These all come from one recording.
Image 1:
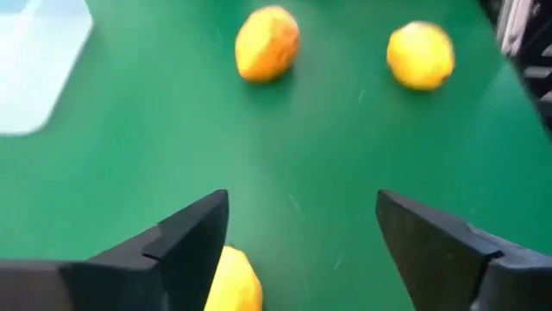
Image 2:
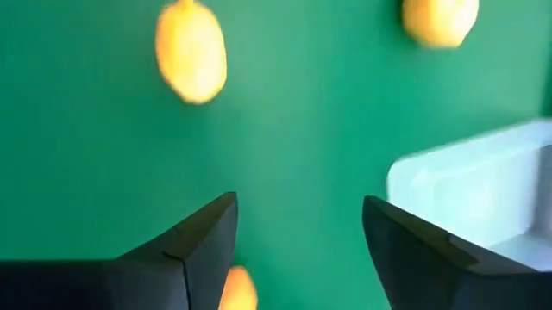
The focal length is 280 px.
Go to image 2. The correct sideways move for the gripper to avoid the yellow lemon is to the right.
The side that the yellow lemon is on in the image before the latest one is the right.
